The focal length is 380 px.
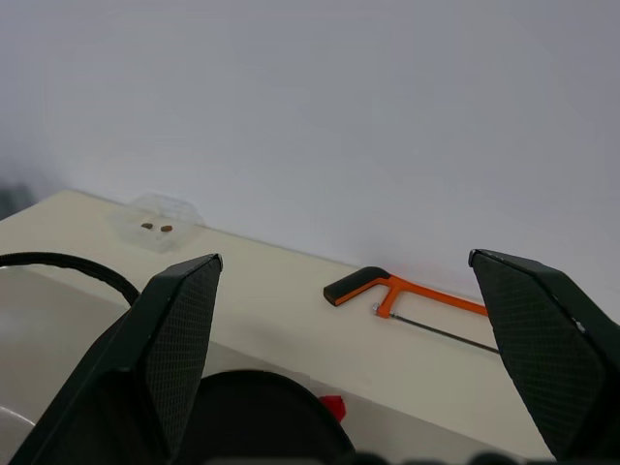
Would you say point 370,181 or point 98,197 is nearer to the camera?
point 370,181

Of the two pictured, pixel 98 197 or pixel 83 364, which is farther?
pixel 98 197

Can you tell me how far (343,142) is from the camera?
0.524m

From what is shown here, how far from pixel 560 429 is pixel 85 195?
35.41 inches

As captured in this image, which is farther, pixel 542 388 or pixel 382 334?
pixel 382 334

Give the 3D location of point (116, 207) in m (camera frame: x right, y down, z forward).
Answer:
(-0.373, -0.048, 0.760)

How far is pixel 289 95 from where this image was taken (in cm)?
52.4

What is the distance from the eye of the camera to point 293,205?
606 mm

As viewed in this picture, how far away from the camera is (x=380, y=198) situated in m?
0.540

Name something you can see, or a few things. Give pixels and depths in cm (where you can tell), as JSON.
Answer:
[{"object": "orange-handled hacksaw", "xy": [391, 291], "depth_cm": 53.9}, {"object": "small clear plastic box", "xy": [154, 222]}]

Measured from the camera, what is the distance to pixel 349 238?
23.28 inches

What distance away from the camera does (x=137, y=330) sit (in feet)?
0.214

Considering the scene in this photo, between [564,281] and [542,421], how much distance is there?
0.091ft

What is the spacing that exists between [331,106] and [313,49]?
7.2 centimetres

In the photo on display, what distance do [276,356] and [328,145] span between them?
28.6 centimetres

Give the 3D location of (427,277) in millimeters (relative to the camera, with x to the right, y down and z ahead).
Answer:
(180, 67, 565)

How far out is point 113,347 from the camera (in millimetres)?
63

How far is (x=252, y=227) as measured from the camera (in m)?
0.660
